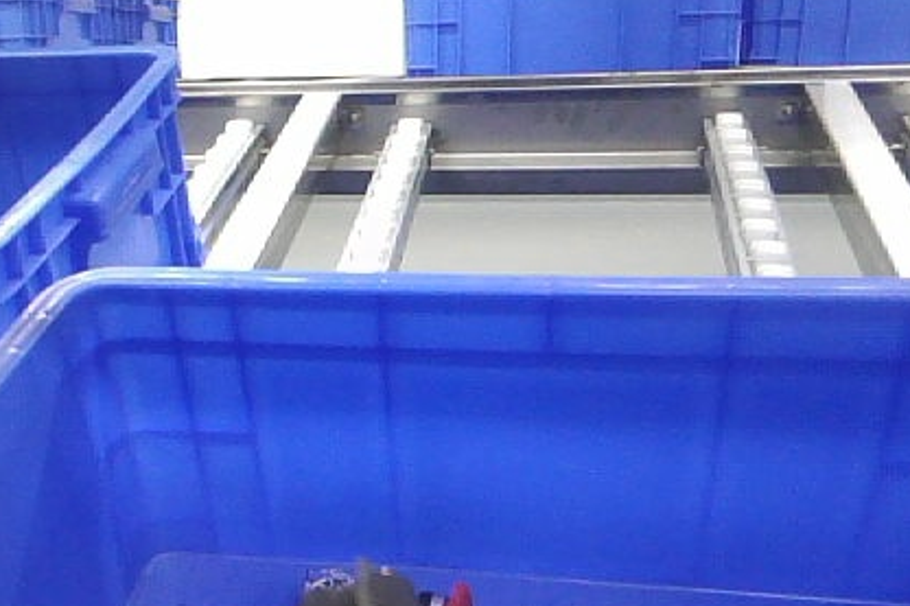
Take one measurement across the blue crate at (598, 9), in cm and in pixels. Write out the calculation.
True size ≈ 41.8 cm
Edge pixels: (405, 18), (740, 4)
Apparent size = sqrt((740 - 405)^2 + (18 - 4)^2) = 335 px
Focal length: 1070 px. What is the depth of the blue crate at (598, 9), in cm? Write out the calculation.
Distance from the camera = focal length * true size / apparent size = 1070 * 41.8 / 335 = 133.5 cm
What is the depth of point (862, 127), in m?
0.929
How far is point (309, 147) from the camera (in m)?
0.999
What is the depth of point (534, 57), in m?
1.422
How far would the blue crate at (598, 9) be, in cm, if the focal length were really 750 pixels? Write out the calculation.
Distance from the camera = focal length * true size / apparent size = 750 * 41.8 / 335 = 93.6 cm
